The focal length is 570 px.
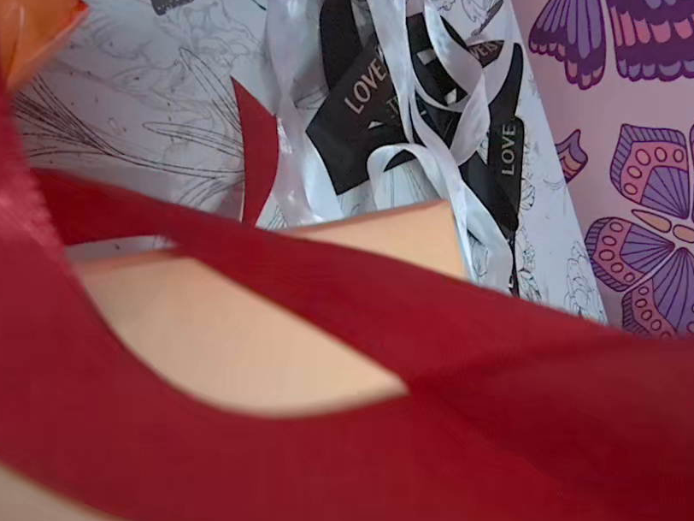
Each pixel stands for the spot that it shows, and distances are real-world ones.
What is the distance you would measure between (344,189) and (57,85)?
0.448ft

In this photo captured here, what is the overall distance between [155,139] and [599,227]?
1.673 feet

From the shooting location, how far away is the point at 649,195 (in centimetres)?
56.9

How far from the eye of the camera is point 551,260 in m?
0.511

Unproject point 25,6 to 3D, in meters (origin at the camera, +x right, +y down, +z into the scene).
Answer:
(-0.072, -0.053, 0.139)

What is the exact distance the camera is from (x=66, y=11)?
15.6 cm

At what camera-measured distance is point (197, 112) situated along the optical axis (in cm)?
26.4

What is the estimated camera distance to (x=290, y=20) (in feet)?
1.042

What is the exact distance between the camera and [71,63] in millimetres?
227

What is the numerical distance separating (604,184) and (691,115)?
0.101m

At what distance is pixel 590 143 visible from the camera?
1.937ft

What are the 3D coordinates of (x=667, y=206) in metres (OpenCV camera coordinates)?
(0.325, -0.050, 0.562)

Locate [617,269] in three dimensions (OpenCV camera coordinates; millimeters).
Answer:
(299, 11, 615)

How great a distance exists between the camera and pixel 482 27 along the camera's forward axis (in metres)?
0.493

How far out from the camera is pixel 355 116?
29.9cm
